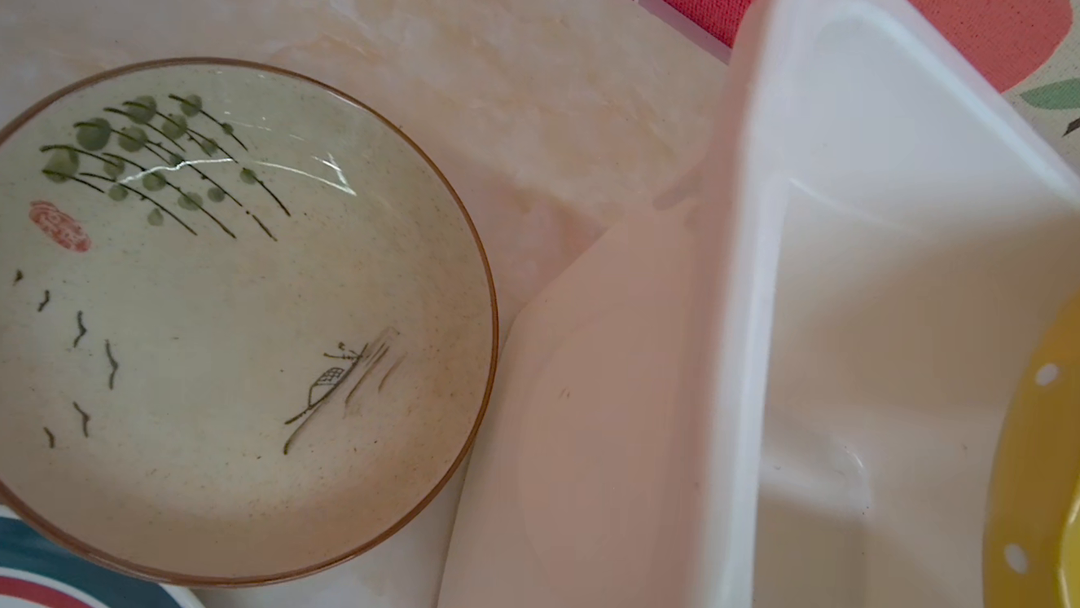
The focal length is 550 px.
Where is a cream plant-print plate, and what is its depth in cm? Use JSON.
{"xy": [210, 325], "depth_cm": 20.8}
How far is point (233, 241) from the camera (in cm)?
21.6
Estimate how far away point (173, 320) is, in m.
0.203
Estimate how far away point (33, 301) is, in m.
0.182
